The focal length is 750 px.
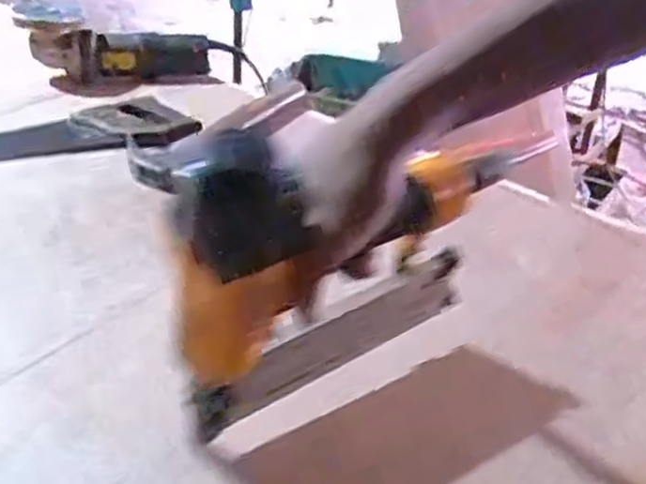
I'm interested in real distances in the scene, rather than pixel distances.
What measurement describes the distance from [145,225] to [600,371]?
0.44 metres

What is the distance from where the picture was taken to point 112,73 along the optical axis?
1.05m

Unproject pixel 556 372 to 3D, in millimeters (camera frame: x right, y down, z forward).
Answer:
(187, 105, 605)

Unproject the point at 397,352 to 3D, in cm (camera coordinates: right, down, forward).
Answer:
(6.0, 8.9, 60.8)

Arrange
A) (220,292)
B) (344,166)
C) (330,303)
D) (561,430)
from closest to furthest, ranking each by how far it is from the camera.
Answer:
(220,292) < (330,303) < (561,430) < (344,166)

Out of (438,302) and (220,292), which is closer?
(220,292)

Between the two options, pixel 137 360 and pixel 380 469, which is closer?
pixel 380 469

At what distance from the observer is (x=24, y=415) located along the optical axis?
51.3cm

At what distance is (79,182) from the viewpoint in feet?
2.63

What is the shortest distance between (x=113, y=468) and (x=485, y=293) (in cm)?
37.0

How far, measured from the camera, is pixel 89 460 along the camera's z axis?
48.4 centimetres

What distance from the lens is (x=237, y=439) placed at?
1.643ft

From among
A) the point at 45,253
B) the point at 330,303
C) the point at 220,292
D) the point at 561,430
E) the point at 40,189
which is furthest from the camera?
the point at 40,189

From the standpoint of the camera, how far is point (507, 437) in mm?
543

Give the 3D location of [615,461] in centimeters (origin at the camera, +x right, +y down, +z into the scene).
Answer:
(20.4, 15.4, 52.9)

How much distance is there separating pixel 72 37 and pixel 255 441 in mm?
713

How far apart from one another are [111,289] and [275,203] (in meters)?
0.31

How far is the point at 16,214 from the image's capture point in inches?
29.53

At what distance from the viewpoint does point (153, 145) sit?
860 mm

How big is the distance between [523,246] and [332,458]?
1.171 ft

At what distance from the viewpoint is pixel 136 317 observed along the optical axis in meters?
0.60

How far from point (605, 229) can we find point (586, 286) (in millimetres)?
110

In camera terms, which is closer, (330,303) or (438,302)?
(330,303)
